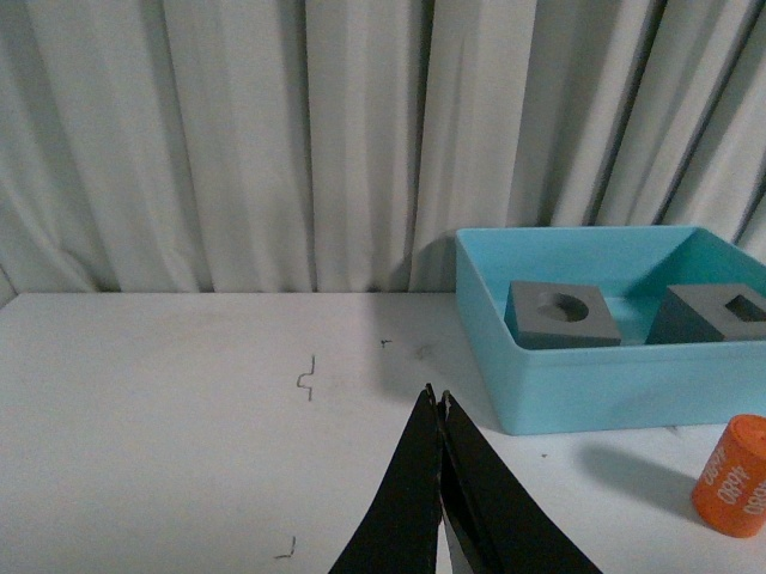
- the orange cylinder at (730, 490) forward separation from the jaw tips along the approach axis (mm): 139
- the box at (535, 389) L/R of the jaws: right
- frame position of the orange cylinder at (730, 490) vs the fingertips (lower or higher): lower
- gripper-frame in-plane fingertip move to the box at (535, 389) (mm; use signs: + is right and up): [115, -191]
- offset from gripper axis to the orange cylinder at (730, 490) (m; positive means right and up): [0.23, -0.21]
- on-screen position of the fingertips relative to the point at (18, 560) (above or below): above
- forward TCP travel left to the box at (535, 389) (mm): 219
